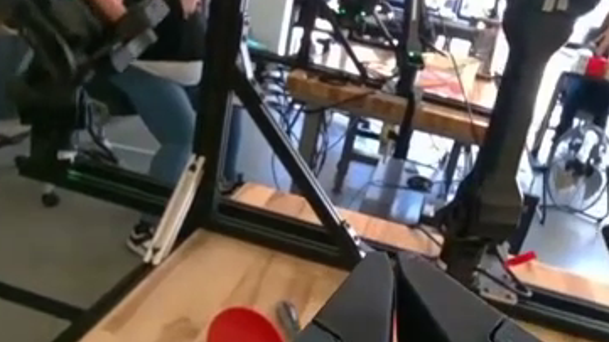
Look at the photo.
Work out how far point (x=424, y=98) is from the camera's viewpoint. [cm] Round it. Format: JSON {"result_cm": 171}
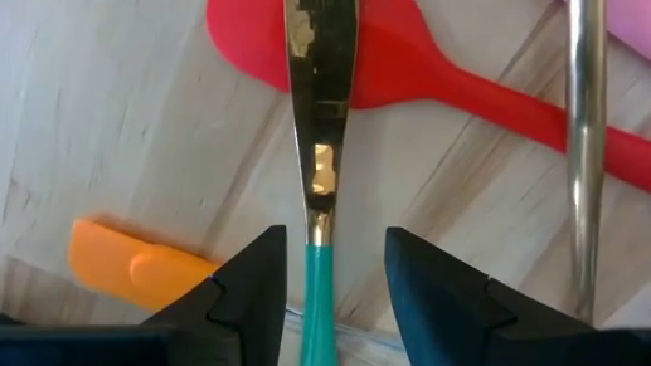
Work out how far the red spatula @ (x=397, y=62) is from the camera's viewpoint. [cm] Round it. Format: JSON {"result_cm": 12}
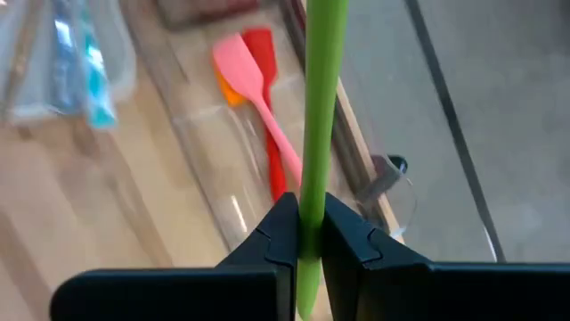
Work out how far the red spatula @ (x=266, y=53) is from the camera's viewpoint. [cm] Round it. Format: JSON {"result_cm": 32}
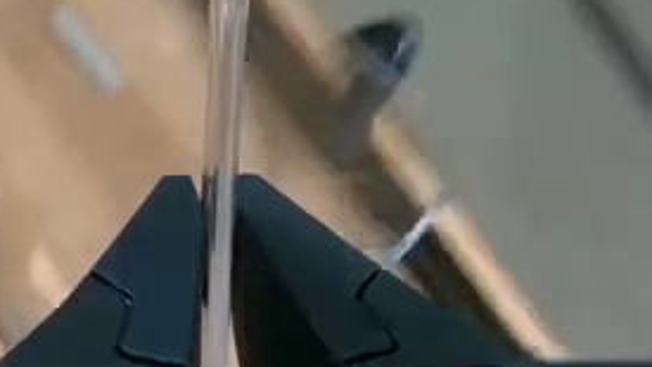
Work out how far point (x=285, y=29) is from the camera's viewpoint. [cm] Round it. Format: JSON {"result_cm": 36}
